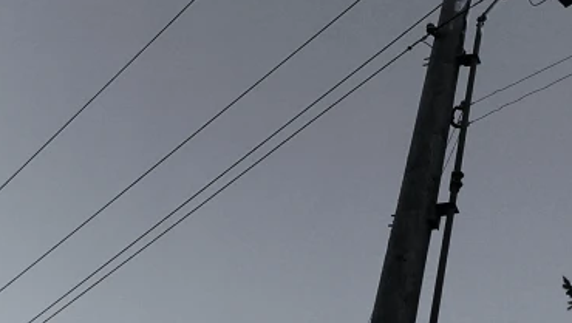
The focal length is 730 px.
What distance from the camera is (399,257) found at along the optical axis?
14.9ft

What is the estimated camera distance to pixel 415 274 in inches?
177

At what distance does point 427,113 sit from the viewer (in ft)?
16.9

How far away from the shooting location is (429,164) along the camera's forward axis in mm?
4911

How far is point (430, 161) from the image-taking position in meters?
4.93

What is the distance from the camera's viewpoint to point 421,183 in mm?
4844

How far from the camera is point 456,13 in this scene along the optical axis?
5709mm

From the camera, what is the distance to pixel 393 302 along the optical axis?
435cm

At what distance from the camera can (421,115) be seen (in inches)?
204
